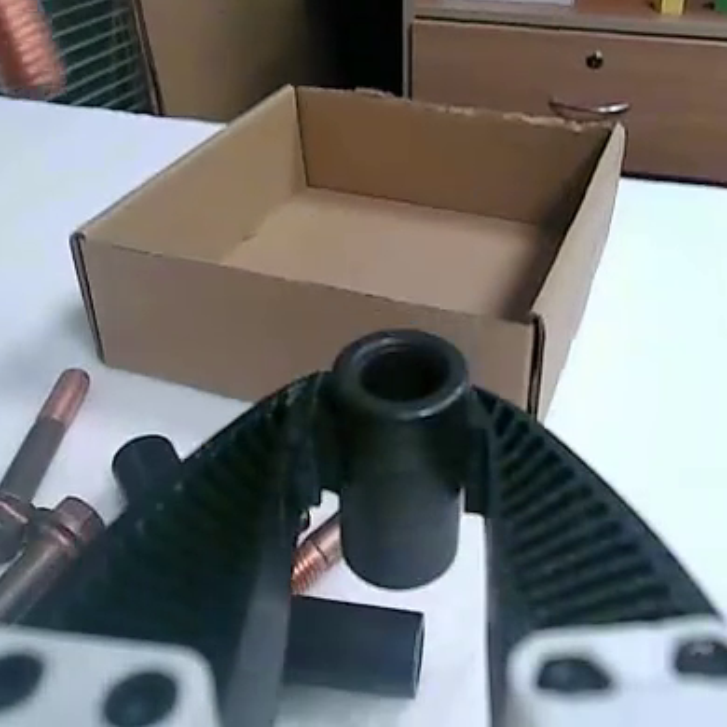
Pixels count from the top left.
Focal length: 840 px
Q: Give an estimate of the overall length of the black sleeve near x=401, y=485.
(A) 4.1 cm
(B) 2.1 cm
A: (A) 4.1 cm
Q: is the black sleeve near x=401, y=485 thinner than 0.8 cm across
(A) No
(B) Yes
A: (A) No
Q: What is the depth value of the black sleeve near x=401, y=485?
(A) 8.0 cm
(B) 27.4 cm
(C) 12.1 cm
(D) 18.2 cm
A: (C) 12.1 cm
